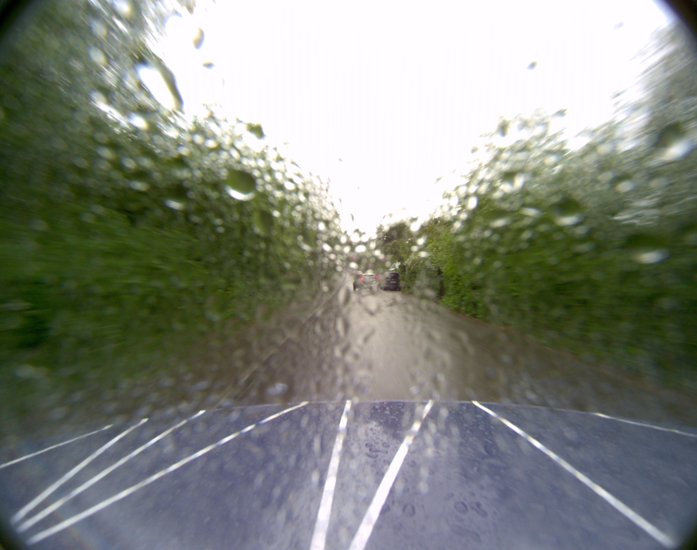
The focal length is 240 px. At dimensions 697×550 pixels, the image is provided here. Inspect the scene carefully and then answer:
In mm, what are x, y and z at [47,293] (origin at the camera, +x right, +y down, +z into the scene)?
(-3219, 167, 2611)

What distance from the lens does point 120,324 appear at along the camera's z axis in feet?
11.6

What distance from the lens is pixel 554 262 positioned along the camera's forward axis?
4751 mm

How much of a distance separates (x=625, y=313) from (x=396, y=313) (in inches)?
265

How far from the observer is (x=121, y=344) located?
3.60m

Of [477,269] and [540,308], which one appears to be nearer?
[540,308]

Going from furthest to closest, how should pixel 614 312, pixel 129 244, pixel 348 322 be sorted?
pixel 348 322, pixel 129 244, pixel 614 312

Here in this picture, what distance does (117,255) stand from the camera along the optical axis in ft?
11.5

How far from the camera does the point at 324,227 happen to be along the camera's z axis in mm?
17758

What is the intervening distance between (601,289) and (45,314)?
7.28 meters

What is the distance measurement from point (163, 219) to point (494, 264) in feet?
28.3

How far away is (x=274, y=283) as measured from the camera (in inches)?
406

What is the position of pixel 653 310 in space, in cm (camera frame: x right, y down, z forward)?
(383, 41, 309)

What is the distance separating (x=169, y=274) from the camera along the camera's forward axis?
3853 millimetres

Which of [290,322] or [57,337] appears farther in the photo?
[290,322]

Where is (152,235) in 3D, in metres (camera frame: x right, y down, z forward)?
(-4.32, -0.92, 5.35)

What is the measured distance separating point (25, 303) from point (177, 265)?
2.23 m

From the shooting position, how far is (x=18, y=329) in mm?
2506

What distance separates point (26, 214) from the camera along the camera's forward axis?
3.28 meters

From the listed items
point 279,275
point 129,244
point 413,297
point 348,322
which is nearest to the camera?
point 129,244

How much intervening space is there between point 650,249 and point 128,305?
7052 millimetres

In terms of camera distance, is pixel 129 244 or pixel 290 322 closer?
pixel 129 244

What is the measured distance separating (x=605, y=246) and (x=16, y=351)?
8.08 metres
